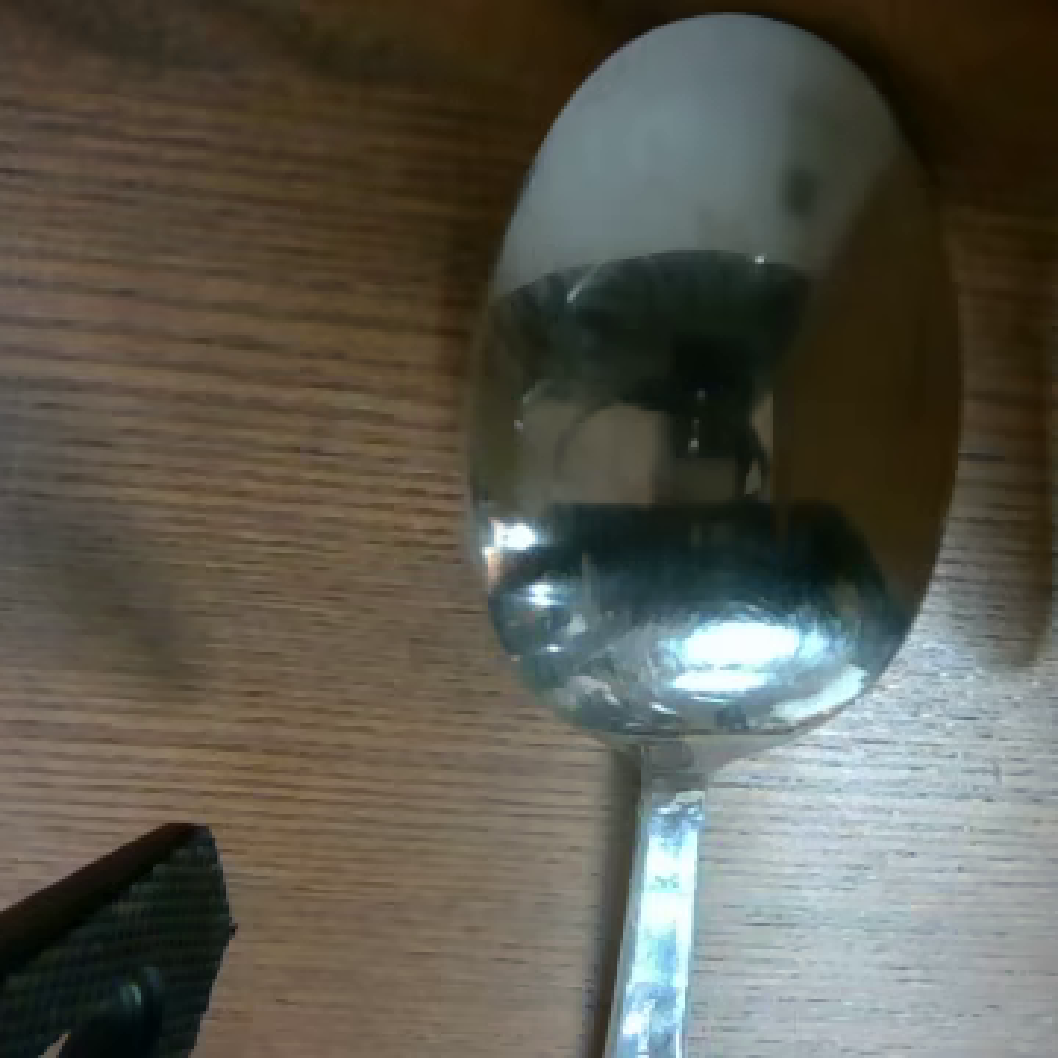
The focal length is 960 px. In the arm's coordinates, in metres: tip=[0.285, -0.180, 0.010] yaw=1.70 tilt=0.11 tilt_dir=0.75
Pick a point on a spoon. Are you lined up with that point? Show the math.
Spoon: at (712, 415)
Going straight down, the gripper lands at: (655, 733)
Gap right in the image ≈ 0.004 m
Gap up in the image ≈ 0.047 m
Image right, in the arm's axes = (cos(yaw), sin(yaw)) = (cos(1.70), sin(1.70)) = (-0.129, 0.992)
Image up, in the arm's axes = (-sin(yaw), cos(yaw)) = (-0.992, -0.129)
Move = gap right · image right + gap up · image up = 0.004 · (-0.129, 0.992) + 0.047 · (-0.992, -0.129) = (-0.047, -0.002) m
Target = tip + move = (0.285, -0.180) + (-0.047, -0.002) = (0.238, -0.182) m
Length of the move = √((-0.047)² + (-0.002)²) = 0.047 m
Lined up (within 0.02 m)? 0.047 ≥ 0.02, so no
